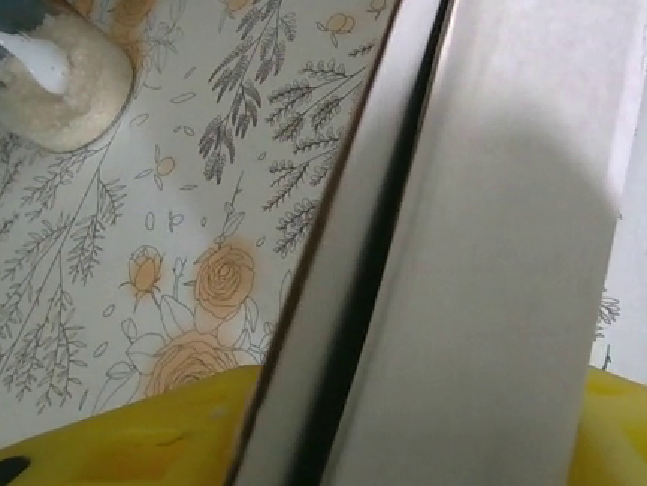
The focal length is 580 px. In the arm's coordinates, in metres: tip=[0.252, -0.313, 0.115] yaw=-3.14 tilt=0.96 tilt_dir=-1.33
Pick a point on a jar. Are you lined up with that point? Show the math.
Jar: at (0, 47)
Spot straight below the gripper: (403, 392)
Gap right in the picture: about -0.171 m
Gap up in the picture: about 0.137 m
Picture right, in the arm's axes = (cos(yaw), sin(yaw)) = (cos(-3.14), sin(-3.14)) = (-1.000, -0.002)
Picture up, in the arm's axes = (-sin(yaw), cos(yaw)) = (0.002, -1.000)
Move = gap right * picture right + gap up * picture up = -0.171 * (-1.000, -0.002) + 0.137 * (0.002, -1.000) = (0.171, -0.137) m
New position = tip + move = (0.252, -0.313) + (0.171, -0.137) = (0.423, -0.450) m
Distance to move = sqrt(0.171^2 + (-0.137)^2) = 0.219 m
Lined up (within 0.02 m)? 0.219 >= 0.02, so no
